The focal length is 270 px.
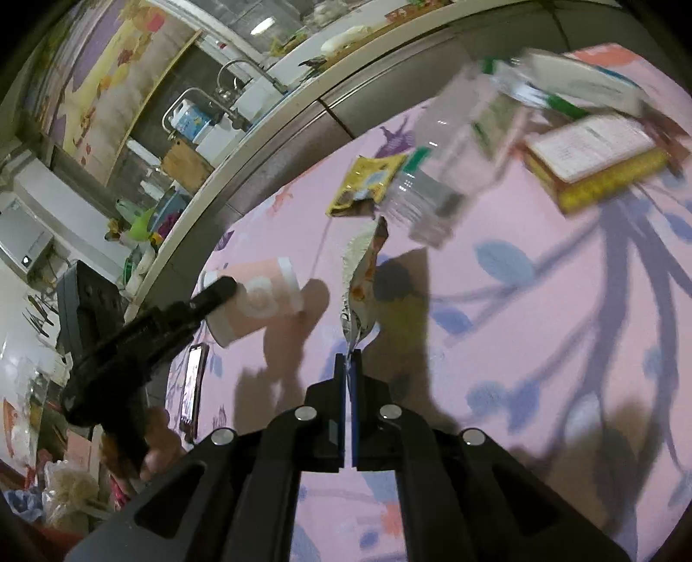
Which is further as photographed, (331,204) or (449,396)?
(331,204)

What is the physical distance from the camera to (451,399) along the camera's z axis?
0.445ft

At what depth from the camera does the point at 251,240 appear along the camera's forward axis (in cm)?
48.4

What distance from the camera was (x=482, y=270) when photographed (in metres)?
0.16

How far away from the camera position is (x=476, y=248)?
165 mm

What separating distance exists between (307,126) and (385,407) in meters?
0.62

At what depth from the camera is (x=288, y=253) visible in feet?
1.12

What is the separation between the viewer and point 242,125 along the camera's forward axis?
775mm

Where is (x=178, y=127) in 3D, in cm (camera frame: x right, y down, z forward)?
(-76.1, -76.1, 83.8)

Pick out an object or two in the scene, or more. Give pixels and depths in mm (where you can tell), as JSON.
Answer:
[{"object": "cup", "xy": [255, 298], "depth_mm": 195}, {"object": "silvery snack wrapper", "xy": [359, 277], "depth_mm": 141}, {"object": "green-white packet", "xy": [575, 87]}, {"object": "phone", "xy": [193, 385], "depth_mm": 357}, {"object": "small box", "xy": [593, 160]}]

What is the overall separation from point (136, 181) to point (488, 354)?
171.7cm

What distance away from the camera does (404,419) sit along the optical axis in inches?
3.01

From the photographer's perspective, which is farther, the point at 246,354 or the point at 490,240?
the point at 246,354

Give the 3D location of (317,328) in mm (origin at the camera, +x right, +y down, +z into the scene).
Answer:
(-27, 28, 235)

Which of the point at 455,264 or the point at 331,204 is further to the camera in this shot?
the point at 331,204

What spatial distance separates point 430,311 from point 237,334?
0.474 feet

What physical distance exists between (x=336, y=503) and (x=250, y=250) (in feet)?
1.38

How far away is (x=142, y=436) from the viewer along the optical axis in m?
0.13
